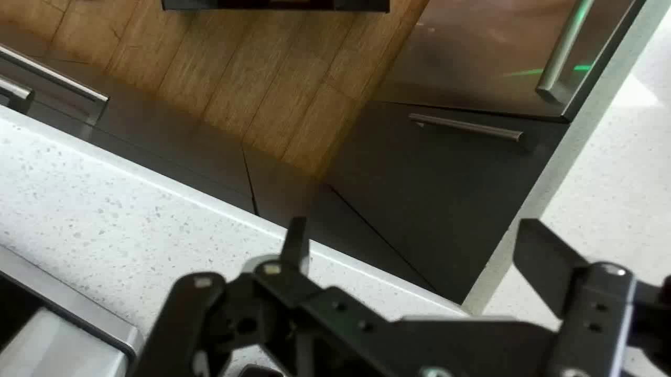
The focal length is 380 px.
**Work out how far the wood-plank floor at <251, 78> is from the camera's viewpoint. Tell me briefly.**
In this image, the depth of the wood-plank floor at <251, 78> is roughly 1192 millimetres.

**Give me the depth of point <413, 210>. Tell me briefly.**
In camera coordinates, point <413, 210> has a depth of 688 millimetres.

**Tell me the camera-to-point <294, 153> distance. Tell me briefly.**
Looking through the camera, point <294, 153> is about 1274 millimetres away.

